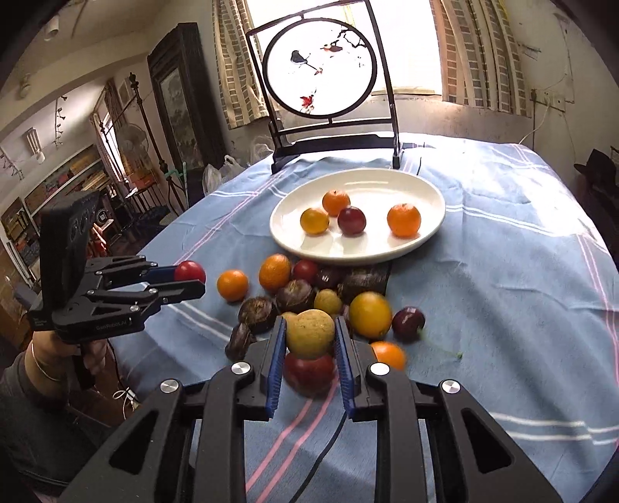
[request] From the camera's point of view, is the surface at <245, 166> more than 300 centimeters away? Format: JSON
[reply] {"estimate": false}
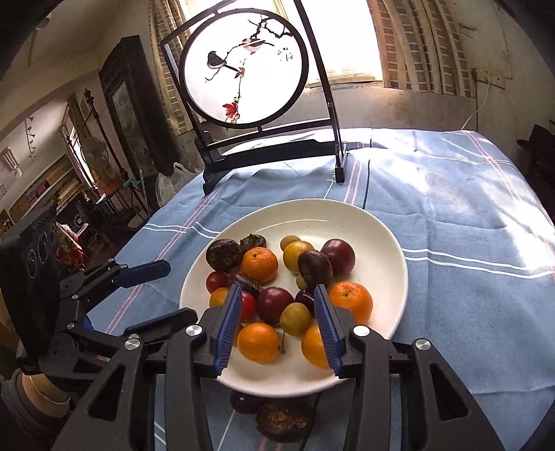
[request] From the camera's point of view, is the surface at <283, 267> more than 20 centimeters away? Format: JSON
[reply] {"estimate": true}
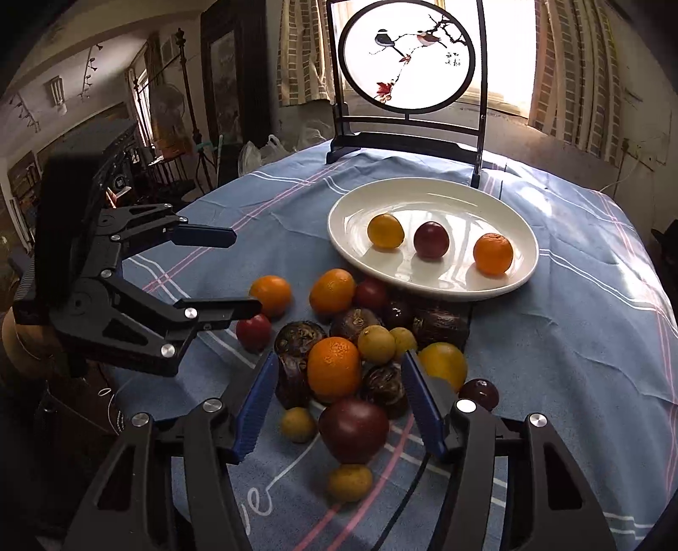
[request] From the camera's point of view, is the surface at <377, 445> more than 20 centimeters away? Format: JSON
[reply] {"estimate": false}
